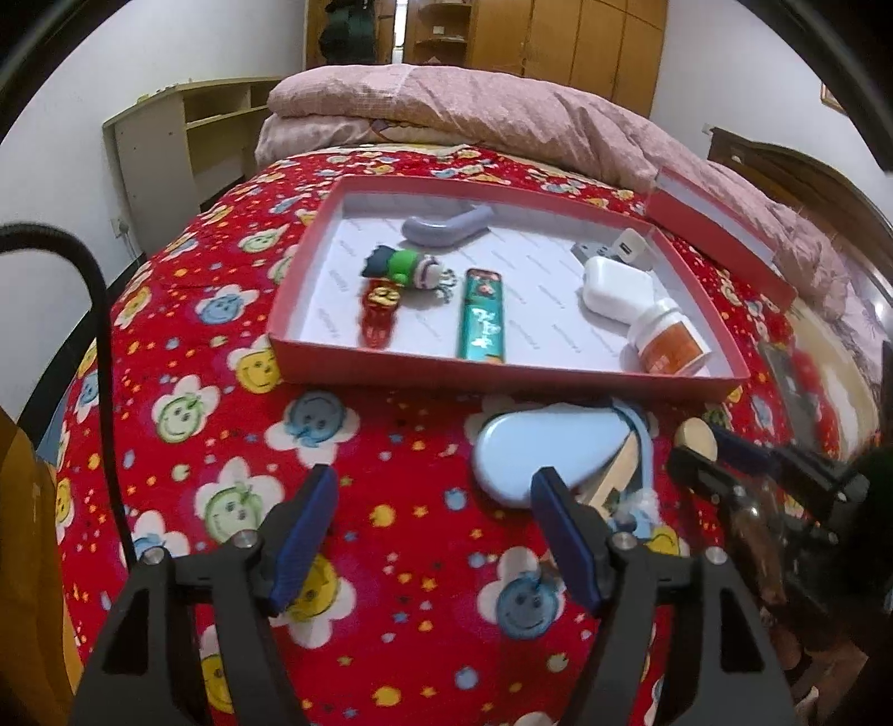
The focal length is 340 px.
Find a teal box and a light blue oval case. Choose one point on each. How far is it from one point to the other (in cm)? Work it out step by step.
Teal box: at (482, 324), depth ≈ 17.1 cm
Light blue oval case: at (544, 453), depth ≈ 13.2 cm
Difference in the image plane ≈ 6.2 cm
Depth difference = 17.1 - 13.2 = 3.9 cm
Total distance = √(difference in the image plane² + depth difference²) = √(6.2² + 3.9²) = 7.3 cm
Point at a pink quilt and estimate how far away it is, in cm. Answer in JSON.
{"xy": [502, 112], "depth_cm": 55.3}
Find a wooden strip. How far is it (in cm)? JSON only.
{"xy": [620, 475], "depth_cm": 13.1}
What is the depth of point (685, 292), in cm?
21.8
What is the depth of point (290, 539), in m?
0.075
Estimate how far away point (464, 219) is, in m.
0.221
